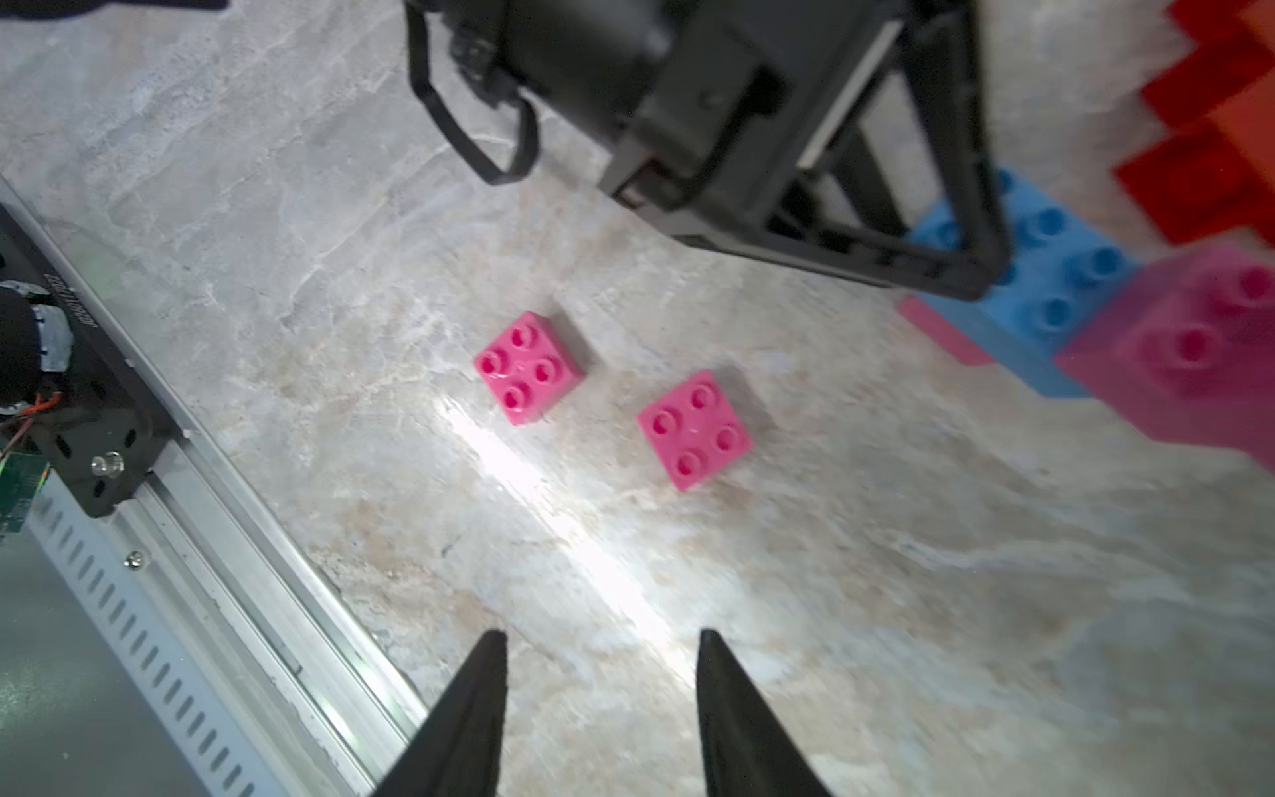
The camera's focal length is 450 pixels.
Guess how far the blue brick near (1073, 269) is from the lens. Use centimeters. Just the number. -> 11.9
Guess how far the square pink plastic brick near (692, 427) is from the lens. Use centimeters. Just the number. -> 16.3
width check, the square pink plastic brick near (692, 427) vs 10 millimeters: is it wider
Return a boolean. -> True
